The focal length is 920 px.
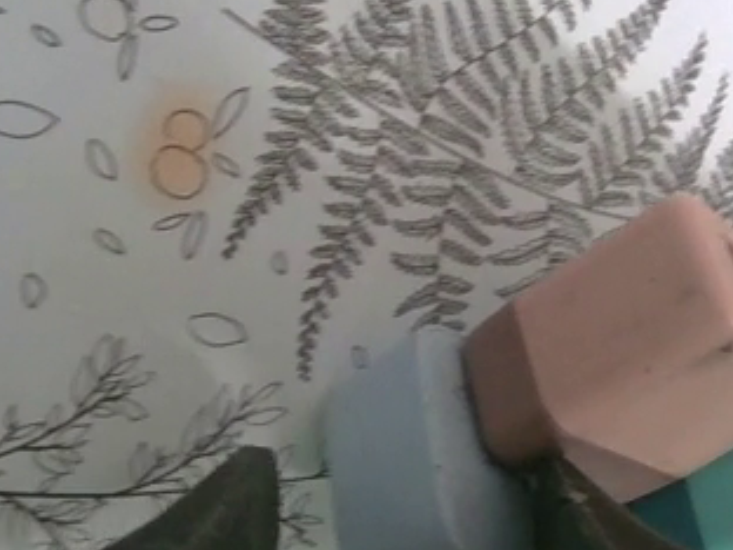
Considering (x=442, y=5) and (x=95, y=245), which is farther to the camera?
(x=442, y=5)

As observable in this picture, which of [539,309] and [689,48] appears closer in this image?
[539,309]

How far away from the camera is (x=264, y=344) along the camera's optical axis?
15.9 cm

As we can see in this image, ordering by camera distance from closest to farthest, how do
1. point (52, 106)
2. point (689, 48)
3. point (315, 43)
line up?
point (52, 106)
point (315, 43)
point (689, 48)

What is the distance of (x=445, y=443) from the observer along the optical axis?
0.14 meters

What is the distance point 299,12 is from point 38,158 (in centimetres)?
4.6

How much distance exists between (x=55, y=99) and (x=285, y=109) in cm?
3.6

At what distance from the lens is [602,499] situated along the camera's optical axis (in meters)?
0.11

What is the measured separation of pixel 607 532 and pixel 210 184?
8.0cm

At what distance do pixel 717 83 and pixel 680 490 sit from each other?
0.10m

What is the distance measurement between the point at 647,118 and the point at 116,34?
0.12 metres

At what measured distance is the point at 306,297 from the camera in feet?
0.53

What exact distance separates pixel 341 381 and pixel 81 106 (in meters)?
0.07

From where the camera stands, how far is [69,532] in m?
0.15

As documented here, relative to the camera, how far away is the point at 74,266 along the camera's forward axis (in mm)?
137

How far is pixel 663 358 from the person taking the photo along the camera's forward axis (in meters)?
0.13

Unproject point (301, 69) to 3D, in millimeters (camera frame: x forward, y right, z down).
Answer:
(150, -10, -32)

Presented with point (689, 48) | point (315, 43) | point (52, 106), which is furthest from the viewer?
point (689, 48)

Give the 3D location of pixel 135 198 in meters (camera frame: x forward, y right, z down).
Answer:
(0.140, -0.034, -0.011)

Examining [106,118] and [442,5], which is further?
[442,5]

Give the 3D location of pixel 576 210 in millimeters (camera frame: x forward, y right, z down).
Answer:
(193, 44, -13)

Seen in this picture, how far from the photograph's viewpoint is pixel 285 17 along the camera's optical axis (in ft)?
0.48

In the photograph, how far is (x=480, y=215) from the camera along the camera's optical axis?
17.8cm
